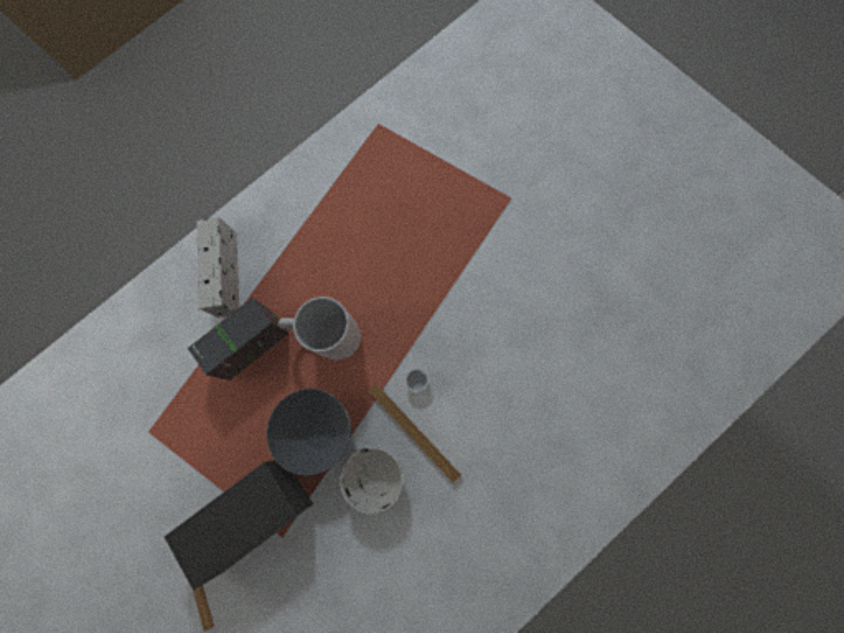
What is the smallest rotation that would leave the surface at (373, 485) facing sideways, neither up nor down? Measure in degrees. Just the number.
89
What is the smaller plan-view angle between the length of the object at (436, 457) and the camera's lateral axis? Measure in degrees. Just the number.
46
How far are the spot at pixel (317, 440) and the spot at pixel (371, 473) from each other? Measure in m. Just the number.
0.10
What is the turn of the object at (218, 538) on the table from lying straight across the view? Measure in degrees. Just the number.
36
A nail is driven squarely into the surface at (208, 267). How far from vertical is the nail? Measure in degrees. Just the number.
0
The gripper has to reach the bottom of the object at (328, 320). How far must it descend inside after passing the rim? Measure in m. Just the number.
0.10
